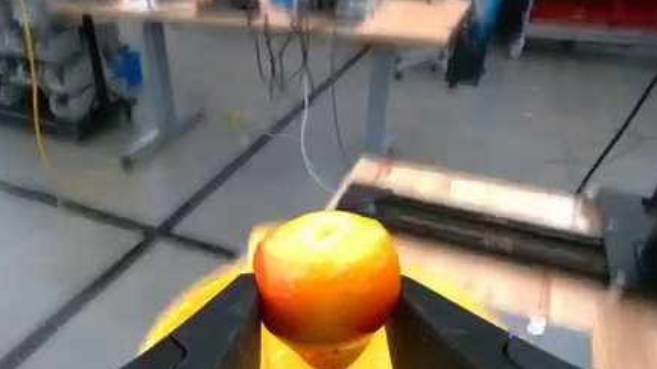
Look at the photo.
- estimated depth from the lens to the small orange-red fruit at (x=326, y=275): 0.09 meters
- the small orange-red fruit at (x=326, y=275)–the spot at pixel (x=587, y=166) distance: 2.88 meters
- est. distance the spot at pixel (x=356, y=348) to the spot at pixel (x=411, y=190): 0.64 meters
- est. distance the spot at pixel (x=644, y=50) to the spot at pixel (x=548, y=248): 4.48 meters
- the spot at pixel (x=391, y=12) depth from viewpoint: 2.03 meters
